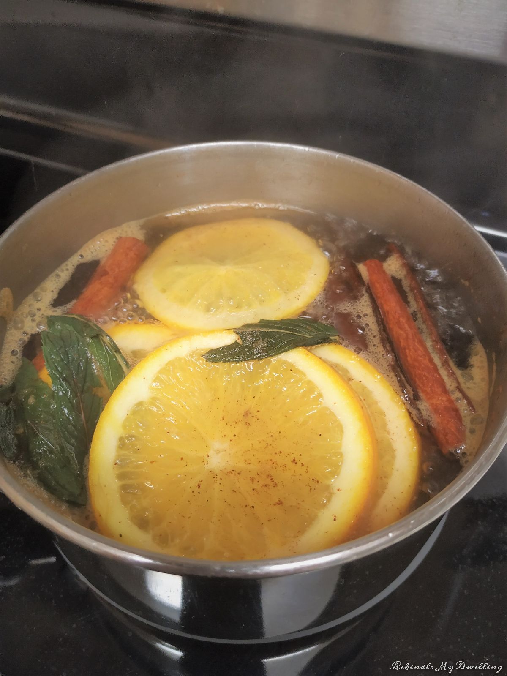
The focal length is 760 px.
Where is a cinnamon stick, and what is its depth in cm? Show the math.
Position in the image: (415, 359)
Edge pixels: (370, 260), (458, 447)
Span in pixels = sqrt((458 - 370)^2 + (447 - 260)^2) = 207 px
True span ≈ 6.3 cm
Distance from the camera = focal length * true span / span in pixels = 760 * 6.3 / 207 = 23.1 cm
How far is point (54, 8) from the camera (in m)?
0.281
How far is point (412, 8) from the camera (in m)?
0.252
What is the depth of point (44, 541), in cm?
22.6
